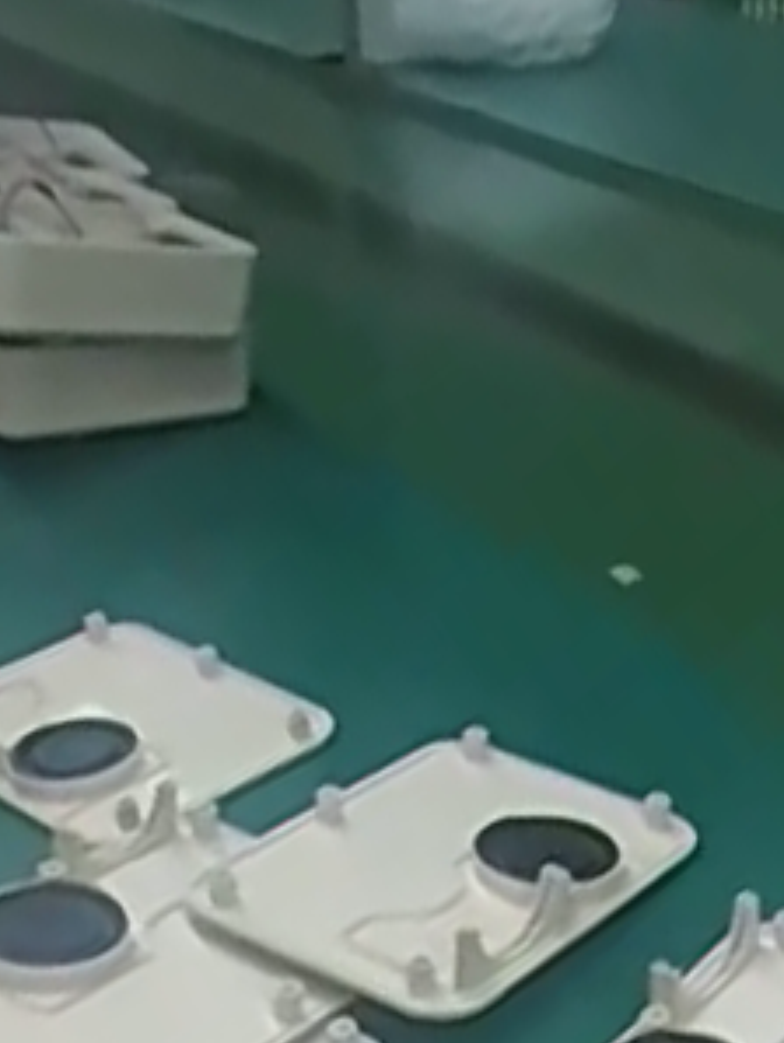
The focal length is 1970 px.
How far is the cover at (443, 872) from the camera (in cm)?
55.6
